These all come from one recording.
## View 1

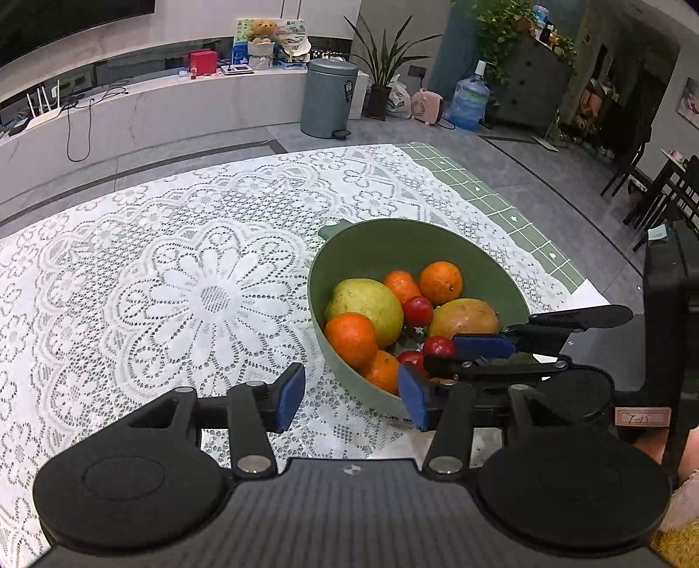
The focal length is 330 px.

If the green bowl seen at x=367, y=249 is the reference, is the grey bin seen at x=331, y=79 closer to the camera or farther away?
Farther
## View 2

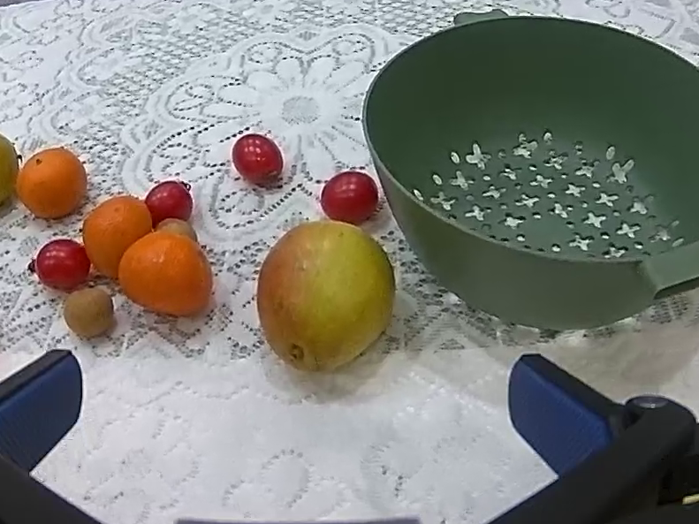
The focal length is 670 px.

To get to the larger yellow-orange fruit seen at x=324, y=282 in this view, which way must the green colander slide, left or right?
Left
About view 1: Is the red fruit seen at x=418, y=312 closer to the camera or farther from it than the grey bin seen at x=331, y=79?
Closer
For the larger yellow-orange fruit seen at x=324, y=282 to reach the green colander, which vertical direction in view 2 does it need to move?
Up
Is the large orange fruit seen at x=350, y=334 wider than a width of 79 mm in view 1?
No
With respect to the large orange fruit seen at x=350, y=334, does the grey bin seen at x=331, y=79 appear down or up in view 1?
Up
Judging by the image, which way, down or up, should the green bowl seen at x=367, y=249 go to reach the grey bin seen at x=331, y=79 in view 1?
Up
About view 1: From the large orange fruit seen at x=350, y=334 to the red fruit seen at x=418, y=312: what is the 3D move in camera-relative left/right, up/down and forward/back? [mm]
Right: 62 mm / up: 11 mm / forward: 66 mm
